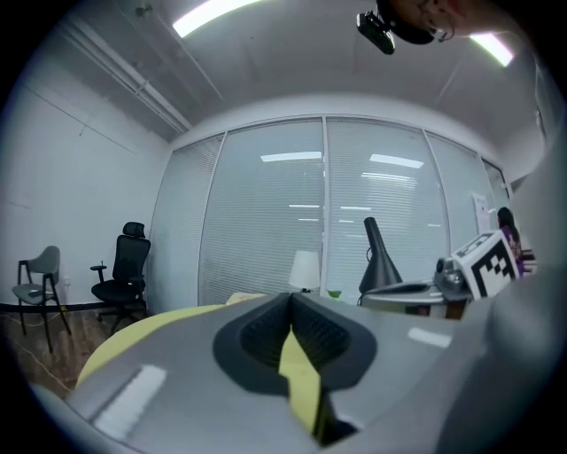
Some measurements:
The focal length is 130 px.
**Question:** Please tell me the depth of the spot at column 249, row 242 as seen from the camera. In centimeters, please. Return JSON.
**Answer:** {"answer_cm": 102.1}

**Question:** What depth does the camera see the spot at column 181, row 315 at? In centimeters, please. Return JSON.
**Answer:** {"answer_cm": 47.4}

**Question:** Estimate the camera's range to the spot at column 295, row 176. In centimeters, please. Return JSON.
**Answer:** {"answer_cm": 104.4}

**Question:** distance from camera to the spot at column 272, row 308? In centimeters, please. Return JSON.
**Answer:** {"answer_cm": 7.8}

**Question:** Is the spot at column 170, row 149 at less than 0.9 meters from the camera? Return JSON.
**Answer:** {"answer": false}

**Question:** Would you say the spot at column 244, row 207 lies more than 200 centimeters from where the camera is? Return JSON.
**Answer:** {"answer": false}

